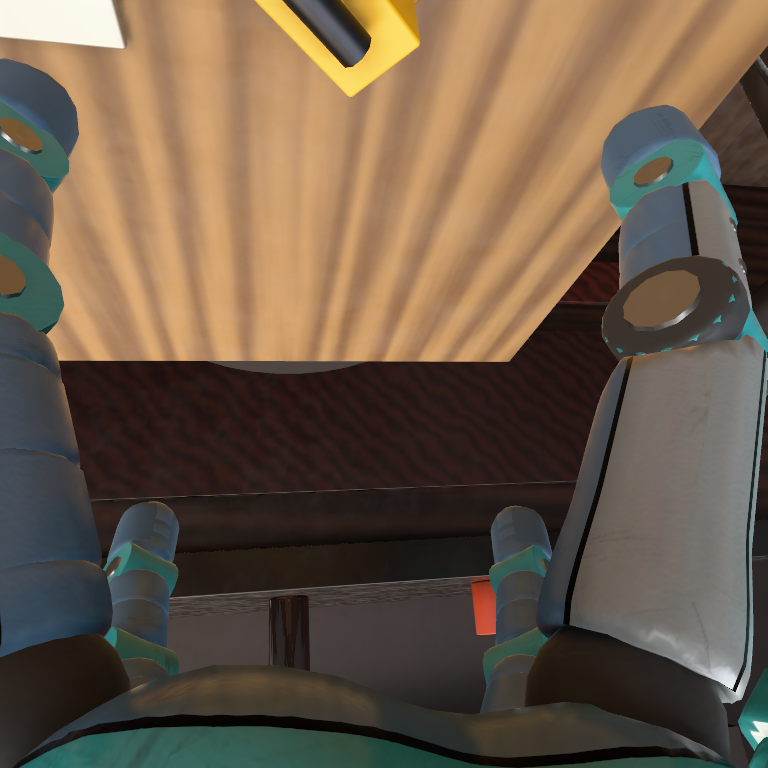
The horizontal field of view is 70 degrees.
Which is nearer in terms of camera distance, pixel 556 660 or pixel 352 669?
pixel 556 660

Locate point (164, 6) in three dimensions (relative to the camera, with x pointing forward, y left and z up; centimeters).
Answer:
(25.2, 10.1, 17.3)

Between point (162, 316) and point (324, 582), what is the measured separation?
59.8cm

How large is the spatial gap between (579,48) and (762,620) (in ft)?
11.985

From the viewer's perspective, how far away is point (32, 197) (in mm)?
69

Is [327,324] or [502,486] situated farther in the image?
[502,486]

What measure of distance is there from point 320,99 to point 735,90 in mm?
1419

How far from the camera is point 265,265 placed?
1.423 ft

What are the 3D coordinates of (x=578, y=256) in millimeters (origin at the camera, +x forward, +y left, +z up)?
(455, -161, 106)

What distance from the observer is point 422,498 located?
105.6 cm

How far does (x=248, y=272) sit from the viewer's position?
1.444 ft

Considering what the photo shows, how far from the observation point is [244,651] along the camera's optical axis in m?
2.535

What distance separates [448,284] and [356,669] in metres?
2.547

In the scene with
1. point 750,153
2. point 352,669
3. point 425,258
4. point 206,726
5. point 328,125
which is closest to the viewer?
point 206,726

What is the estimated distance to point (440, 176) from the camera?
14.23 inches

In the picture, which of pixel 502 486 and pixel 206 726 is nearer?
pixel 206 726

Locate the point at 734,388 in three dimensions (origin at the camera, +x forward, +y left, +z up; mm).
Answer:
(54, -35, 0)

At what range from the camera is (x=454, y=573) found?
0.968 meters

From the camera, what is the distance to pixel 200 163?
336mm

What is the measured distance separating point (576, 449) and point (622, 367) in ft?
3.771

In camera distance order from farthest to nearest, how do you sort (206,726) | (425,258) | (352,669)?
(352,669), (425,258), (206,726)

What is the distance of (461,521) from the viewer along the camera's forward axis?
3.443 feet

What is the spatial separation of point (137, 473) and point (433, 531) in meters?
0.548
